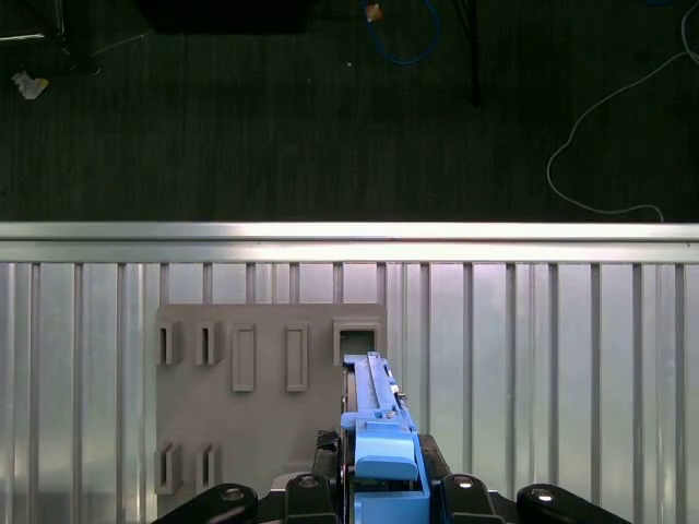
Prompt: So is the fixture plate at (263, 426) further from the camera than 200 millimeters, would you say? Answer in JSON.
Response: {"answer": true}

